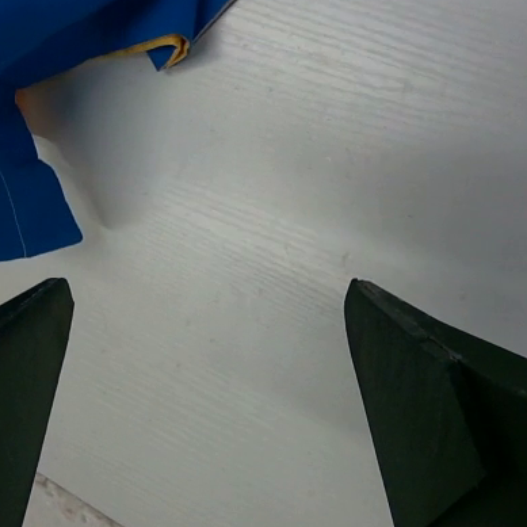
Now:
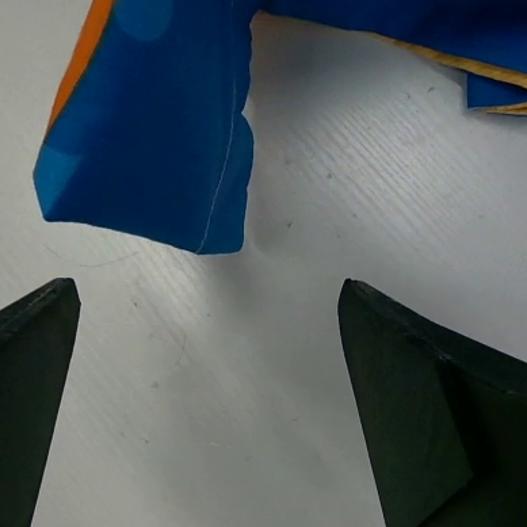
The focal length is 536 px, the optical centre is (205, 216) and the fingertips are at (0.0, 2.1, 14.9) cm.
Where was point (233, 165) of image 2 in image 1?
[34, 192]
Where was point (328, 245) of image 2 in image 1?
[143, 204]
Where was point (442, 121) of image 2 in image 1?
[157, 85]
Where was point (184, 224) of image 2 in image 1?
[2, 245]
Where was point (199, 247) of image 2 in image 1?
[24, 253]
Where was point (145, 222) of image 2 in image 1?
out of view
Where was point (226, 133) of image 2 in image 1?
[3, 182]
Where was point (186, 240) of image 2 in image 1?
[8, 254]
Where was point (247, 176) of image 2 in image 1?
[59, 192]
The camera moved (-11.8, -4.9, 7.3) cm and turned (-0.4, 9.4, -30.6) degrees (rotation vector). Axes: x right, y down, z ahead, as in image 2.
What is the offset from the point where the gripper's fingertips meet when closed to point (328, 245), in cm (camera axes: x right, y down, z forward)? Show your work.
Match in image 1: (143, 204)
Lens distortion: small
Corrected for the turn = (143, 204) rotated by (0.4, -9.4, 30.6) degrees = (72, 146)
Parallax in x = 72 - 328 = -256 px
Pixels from centre = 72 - 205 = -133 px
Depth = (focal length × move right - pixels from centre × move ahead) / parallax = (536 × (-11.8) - (-133) × 7.3) / (-256) = (-6324.8 - (-970.9)) / (-256) = -5353.9 / (-256) = 20.9 cm
Right of the camera = (x - centre x) × depth / focal length = (328 - 205) × 20.9 / 536 = 4.8 cm
Down from the camera = (y - centre y) × depth / focal length = (245 - 216) × 20.9 / 536 = 1.1 cm
From the fingertips = (right, down, depth) - fingertips = (4.8, 1.1, 20.9) - (0.0, 2.1, 14.9) = (4.8, -1.0, 6.0) cm
Between the fingers? no
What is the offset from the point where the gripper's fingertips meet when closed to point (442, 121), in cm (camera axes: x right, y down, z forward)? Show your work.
Match in image 1: (157, 85)
Lens distortion: small
Corrected for the turn = (157, 85) rotated by (0.4, -9.4, 30.6) degrees = (147, 49)
Parallax in x = 147 - 442 = -295 px
Pixels from centre = 147 - 205 = -58 px
Depth = (focal length × move right - pixels from centre × move ahead) / parallax = (536 × (-11.8) - (-58) × 7.3) / (-295) = (-6324.8 - (-423.4)) / (-295) = -5901.4 / (-295) = 20.0 cm
Right of the camera = (x - centre x) × depth / focal length = (442 - 205) × 20.0 / 536 = 8.8 cm
Down from the camera = (y - centre y) × depth / focal length = (121 - 216) × 20.0 / 536 = -3.5 cm
From the fingertips = (right, down, depth) - fingertips = (8.8, -3.5, 20.0) - (0.0, 2.1, 14.9) = (8.8, -5.6, 5.1) cm
Between the fingers? no
